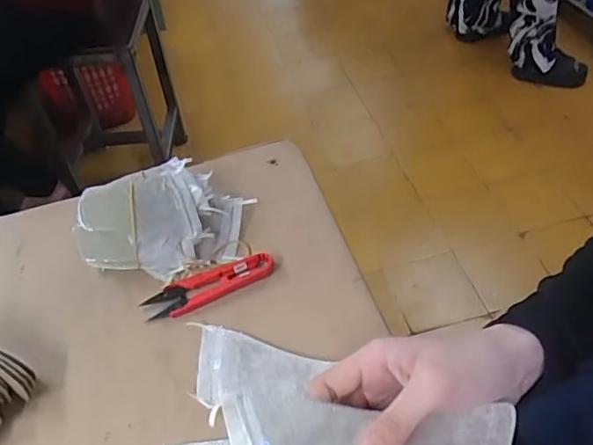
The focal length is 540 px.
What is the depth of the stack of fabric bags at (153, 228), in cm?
48.8
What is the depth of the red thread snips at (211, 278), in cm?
46.9
